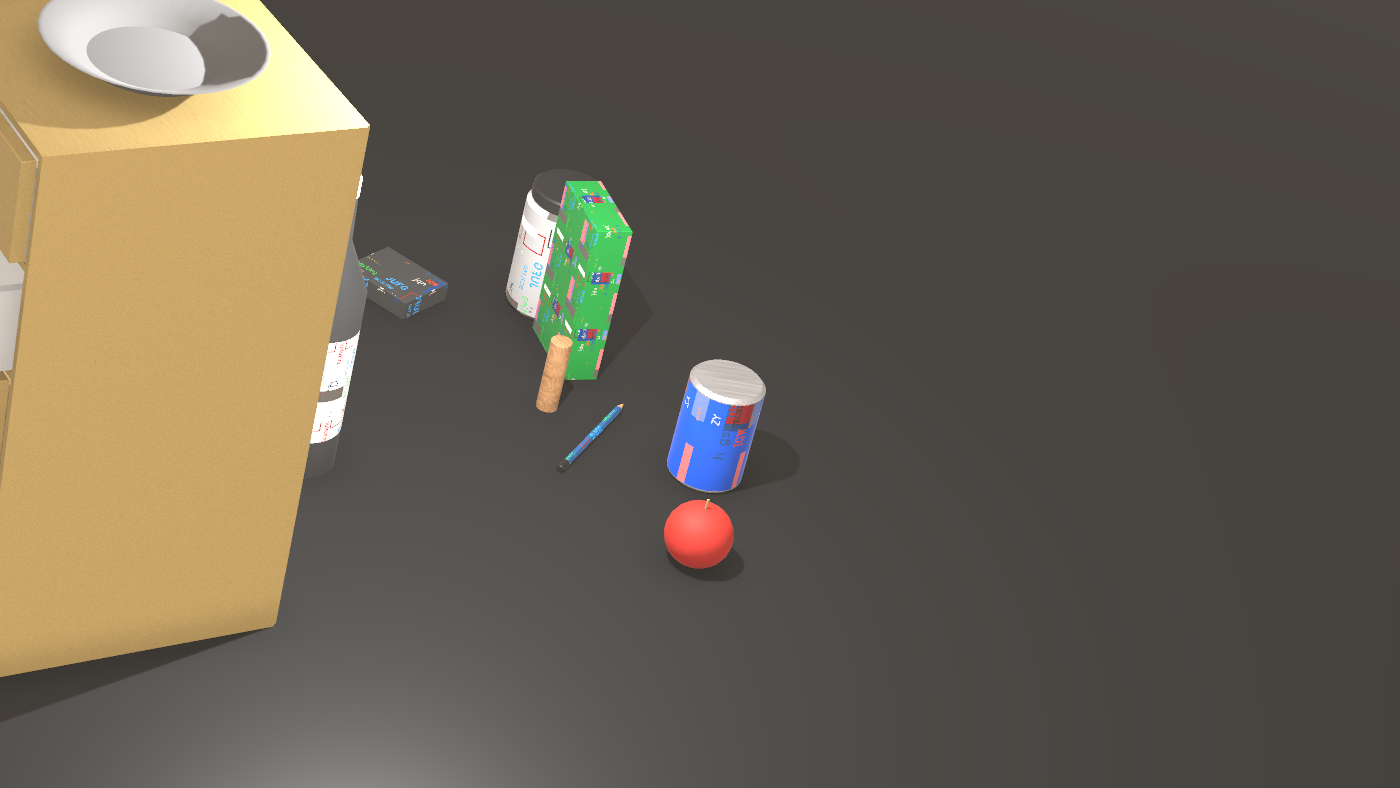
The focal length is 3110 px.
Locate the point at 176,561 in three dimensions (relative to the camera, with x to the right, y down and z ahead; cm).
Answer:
(-43.1, 13.8, 255.7)

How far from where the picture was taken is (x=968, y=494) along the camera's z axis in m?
3.078

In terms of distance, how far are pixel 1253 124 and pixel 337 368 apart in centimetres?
157.7

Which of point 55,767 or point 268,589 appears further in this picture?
point 268,589

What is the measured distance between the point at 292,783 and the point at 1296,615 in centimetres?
105.6

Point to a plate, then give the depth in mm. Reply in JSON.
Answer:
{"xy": [157, 44], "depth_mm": 2427}

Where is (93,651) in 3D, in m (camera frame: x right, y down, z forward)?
(-0.501, 0.213, 2.566)

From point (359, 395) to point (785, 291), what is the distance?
1.820 ft

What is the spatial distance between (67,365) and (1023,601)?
996 millimetres

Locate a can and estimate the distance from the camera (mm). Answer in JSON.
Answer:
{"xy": [716, 426], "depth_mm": 2931}

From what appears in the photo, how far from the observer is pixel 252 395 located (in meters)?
2.496

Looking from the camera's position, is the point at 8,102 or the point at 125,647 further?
the point at 125,647

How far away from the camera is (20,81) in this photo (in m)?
2.340

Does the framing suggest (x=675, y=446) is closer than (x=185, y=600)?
No

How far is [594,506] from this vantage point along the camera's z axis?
2916 millimetres

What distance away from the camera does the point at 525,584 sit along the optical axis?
2.791 meters

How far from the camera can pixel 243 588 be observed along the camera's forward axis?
8.580 feet

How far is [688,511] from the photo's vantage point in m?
2.844

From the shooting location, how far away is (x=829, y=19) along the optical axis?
12.870ft
